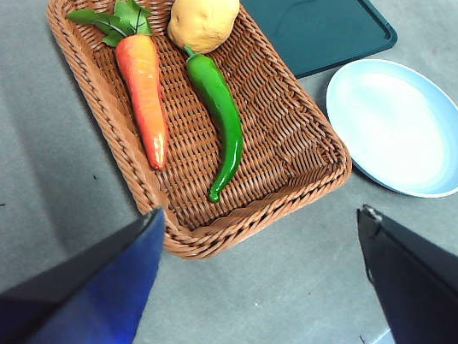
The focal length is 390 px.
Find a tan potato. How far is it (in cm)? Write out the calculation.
Location: (205, 12)
Endpoints: (175, 0), (233, 22)
Size in the image = sqrt((233 - 175)^2 + (22 - 0)^2) = 62 px
Physical size: about 6.4 cm
Distance from the camera = focal length * physical size / size in the image = 390 * 6.4 / 62 = 40.3 cm
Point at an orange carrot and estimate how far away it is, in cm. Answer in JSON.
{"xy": [143, 95], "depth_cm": 36.5}
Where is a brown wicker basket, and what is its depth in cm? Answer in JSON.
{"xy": [102, 111], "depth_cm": 32.2}
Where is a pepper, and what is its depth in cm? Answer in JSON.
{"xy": [216, 115], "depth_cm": 38.8}
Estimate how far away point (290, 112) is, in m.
0.402
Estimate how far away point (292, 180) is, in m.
0.390
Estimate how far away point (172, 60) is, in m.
0.438
